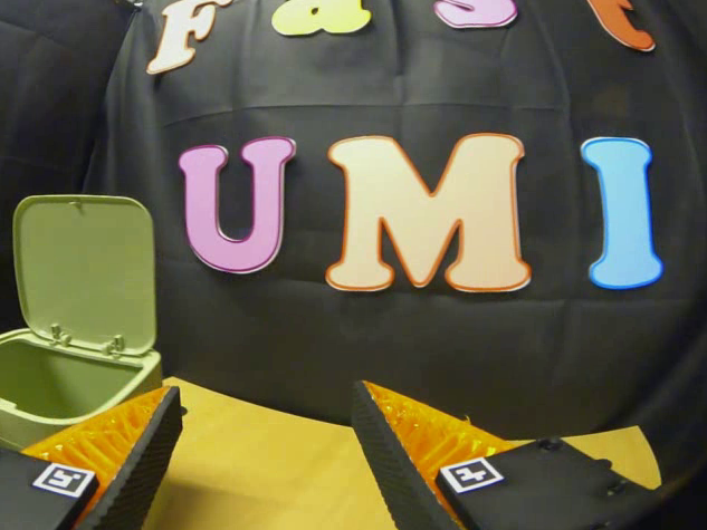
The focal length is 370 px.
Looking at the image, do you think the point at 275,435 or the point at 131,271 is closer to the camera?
the point at 131,271

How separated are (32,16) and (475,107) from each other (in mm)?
1144

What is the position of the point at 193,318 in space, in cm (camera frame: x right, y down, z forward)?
(-35.2, 14.5, 73.4)

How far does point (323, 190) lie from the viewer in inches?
25.61

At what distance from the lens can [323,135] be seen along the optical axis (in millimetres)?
643

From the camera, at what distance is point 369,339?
0.646m

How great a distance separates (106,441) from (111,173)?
3.170 ft

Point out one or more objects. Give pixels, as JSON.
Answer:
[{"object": "wooden table", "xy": [269, 509]}]

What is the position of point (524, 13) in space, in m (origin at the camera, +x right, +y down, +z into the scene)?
(0.438, -0.594, 0.536)

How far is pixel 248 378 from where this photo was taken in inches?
27.95

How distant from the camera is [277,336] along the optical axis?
2.257 ft

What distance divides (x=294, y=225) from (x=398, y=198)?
20.5 cm

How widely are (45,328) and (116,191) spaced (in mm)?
624

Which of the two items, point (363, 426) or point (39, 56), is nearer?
point (363, 426)

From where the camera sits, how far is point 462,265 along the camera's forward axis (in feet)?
1.964

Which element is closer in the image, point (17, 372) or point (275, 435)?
point (17, 372)

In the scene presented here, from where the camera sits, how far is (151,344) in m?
0.351

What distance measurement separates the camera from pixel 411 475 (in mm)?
90
